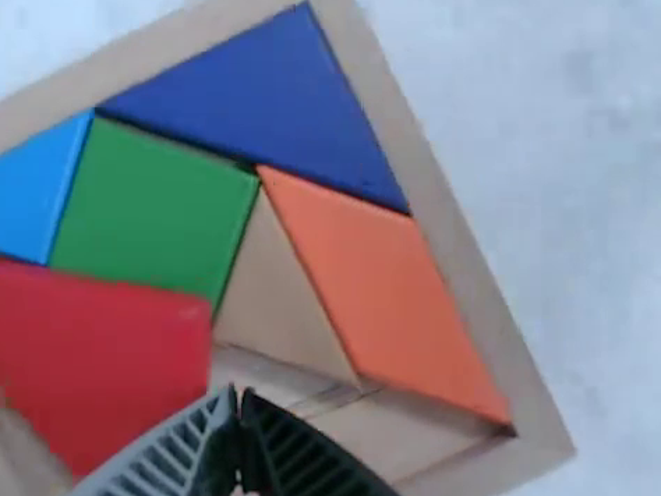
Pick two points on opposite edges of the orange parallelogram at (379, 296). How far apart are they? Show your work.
Real size ≈ 2.4 cm
Edges: (331, 321), (436, 269)
Size in the image = √((436 − 331)² + (321 − 269)²) = 117 px
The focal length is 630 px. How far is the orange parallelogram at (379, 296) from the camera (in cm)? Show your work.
Distance = focal length × real size / size in the image = 630 × 2.4 / 117 = 12.9 cm
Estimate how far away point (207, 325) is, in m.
0.13
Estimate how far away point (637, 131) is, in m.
0.14
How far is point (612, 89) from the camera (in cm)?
13.5
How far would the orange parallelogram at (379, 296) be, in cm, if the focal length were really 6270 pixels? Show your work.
Distance = focal length × real size / size in the image = 6270 × 2.4 / 117 = 128.6 cm
